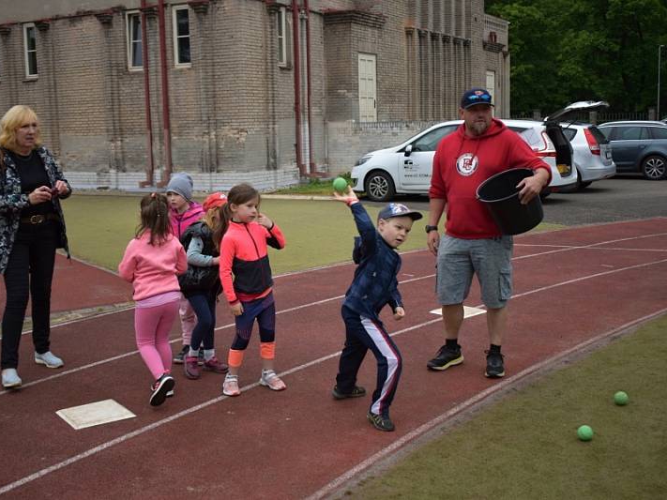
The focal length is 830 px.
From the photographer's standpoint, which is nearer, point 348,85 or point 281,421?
point 281,421

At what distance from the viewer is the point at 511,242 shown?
627cm

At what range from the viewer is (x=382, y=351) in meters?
5.32

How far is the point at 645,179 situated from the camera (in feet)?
78.2

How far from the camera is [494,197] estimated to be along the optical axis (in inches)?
233

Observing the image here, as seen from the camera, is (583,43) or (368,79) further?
(583,43)

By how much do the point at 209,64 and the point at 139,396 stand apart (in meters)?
16.7

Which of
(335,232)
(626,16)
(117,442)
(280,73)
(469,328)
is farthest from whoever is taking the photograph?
(626,16)

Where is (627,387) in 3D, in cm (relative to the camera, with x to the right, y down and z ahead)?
(207, 97, 589)

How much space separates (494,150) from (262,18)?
1699 cm

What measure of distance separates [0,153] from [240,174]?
1554cm

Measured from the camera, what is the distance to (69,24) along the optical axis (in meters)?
24.1

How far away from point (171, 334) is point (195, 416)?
7.85 feet

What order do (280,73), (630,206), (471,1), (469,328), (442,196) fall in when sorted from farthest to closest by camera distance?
(471,1)
(280,73)
(630,206)
(469,328)
(442,196)

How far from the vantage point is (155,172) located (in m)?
23.4

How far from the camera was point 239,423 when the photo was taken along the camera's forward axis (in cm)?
546

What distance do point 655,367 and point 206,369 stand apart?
138 inches

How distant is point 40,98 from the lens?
82.5ft

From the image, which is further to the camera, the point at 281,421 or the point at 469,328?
the point at 469,328

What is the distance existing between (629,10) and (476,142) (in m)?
53.0

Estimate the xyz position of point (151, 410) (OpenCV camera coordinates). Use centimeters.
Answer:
(-126, 111, 574)

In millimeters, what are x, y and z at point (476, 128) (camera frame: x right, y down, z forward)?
(1027, -879, 5996)

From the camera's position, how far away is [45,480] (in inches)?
181
